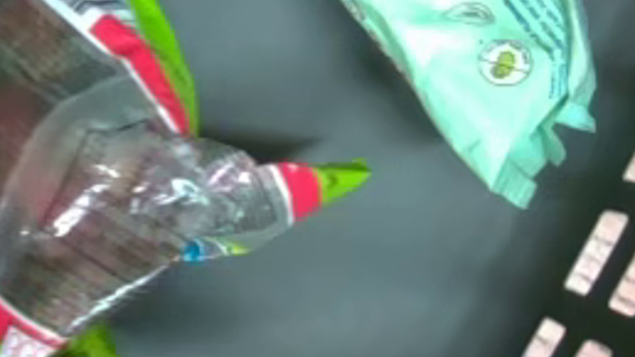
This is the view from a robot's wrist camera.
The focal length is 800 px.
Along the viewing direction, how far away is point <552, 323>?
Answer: 23.5 cm
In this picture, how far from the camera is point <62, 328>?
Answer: 18.1 cm
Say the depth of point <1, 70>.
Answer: 20.8 cm
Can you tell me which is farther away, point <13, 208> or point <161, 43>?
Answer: Point <161, 43>
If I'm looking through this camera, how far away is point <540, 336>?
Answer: 23.7 cm
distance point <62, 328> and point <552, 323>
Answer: 13.9 cm
